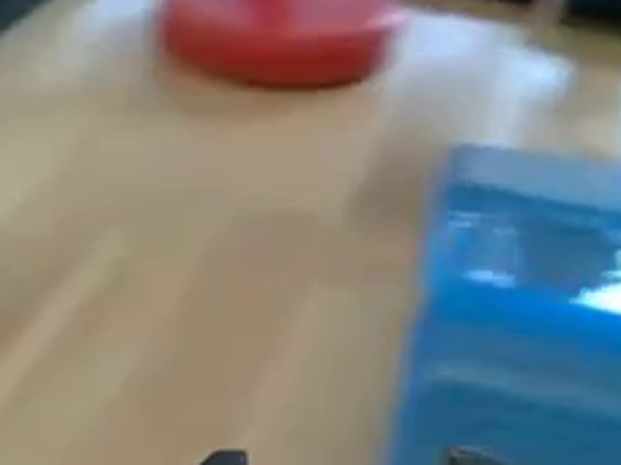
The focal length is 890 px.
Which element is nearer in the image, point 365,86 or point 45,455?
point 45,455

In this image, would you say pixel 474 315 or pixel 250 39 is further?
pixel 250 39

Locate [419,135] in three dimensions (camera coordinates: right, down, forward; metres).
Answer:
(0.057, -0.051, 0.492)

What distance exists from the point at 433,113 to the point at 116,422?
0.942 feet

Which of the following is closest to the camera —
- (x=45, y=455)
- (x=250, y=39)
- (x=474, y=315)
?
(x=45, y=455)

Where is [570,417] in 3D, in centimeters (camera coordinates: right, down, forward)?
(9.4, 6.8, 32.7)

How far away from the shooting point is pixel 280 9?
1.780 ft

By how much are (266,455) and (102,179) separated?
0.182 m

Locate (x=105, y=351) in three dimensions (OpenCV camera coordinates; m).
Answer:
(-0.078, 0.045, 0.327)

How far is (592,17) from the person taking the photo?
0.649m

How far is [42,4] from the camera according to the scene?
57.3cm

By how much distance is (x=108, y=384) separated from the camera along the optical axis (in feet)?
1.024

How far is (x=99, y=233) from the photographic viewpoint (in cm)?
38.6

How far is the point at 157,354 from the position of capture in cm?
32.9

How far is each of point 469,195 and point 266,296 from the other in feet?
0.392

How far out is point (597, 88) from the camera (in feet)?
1.851

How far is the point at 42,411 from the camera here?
0.977 ft

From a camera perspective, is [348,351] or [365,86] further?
[365,86]

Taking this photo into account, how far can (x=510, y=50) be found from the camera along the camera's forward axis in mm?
596

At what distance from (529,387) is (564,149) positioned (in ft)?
0.661

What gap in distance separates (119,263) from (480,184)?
174 mm

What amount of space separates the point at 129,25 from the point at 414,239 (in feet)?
0.838

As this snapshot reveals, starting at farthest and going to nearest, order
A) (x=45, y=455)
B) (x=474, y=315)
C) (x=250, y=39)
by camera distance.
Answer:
(x=250, y=39) > (x=474, y=315) > (x=45, y=455)
